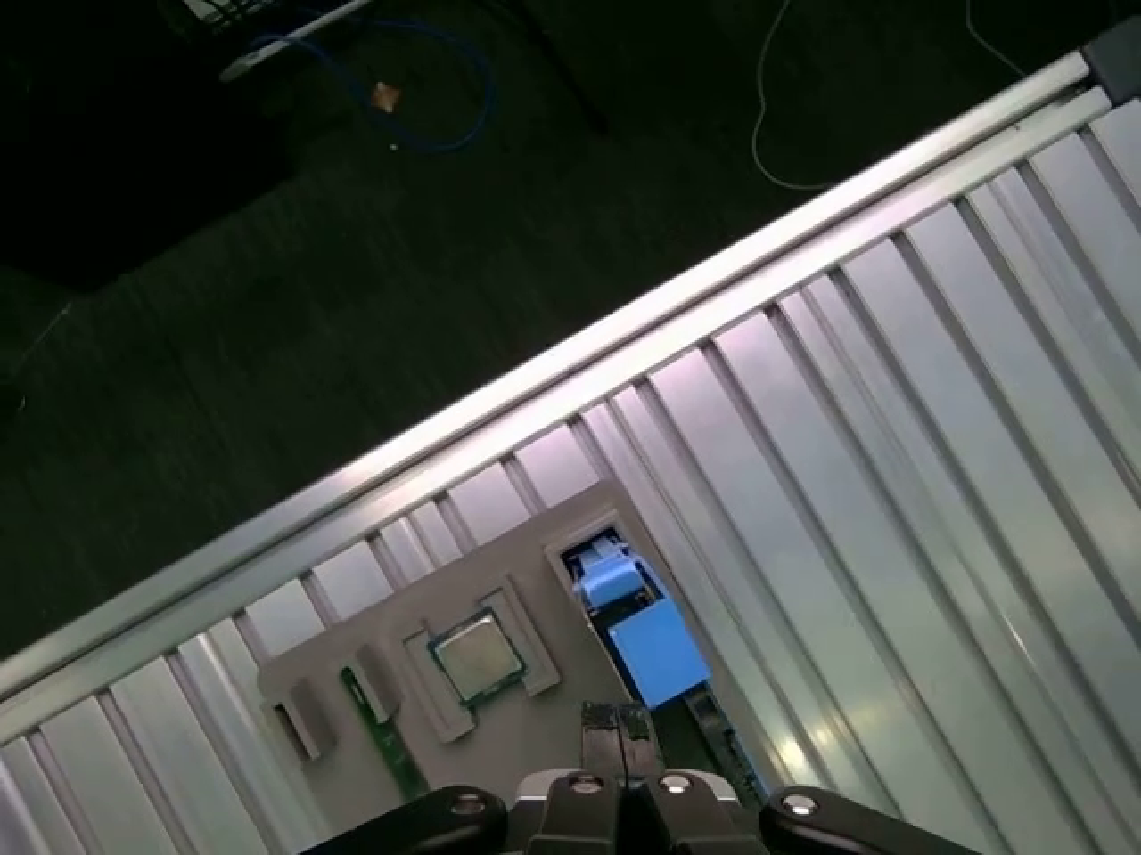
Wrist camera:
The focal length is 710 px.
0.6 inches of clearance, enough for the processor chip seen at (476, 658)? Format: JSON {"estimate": false}
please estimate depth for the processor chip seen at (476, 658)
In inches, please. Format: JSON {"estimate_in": 13.3}
